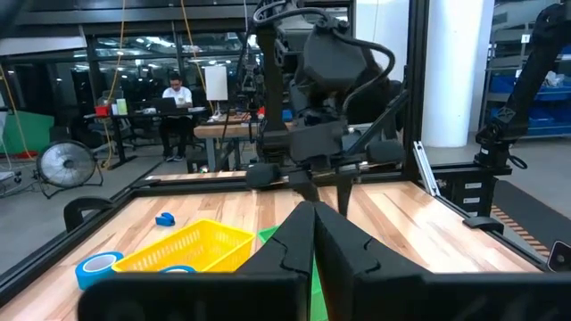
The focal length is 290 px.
Side of the blue tape roll near <94, 270> with respect to the end effector: left or right? Use a full sentence. Answer: Relative to the gripper, the blue tape roll near <94, 270> is on the left.
Give the vertical distance between the gripper's pointing direction and the blue tape roll near <94, 270> in the hand-mounted camera view. No need to be exact. Use a full sentence. Answer: For the arm to point straight at the blue tape roll near <94, 270>, its up/down shift in the gripper's own frame is 221 millimetres down.
depth of the blue tape roll near <94, 270>
No need to be exact. Use a full sentence. Answer: The blue tape roll near <94, 270> lies at roughly 399 millimetres from the camera.
